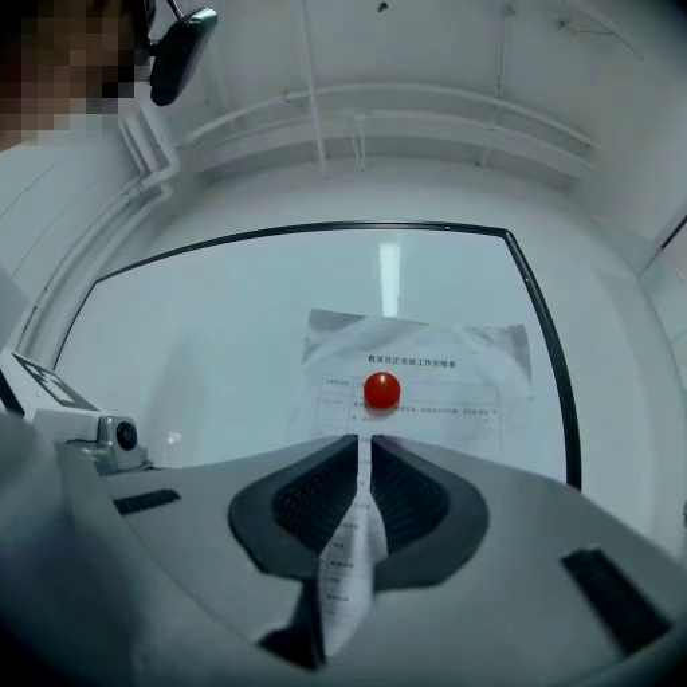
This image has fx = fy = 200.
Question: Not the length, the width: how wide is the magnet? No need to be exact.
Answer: 0.03 m

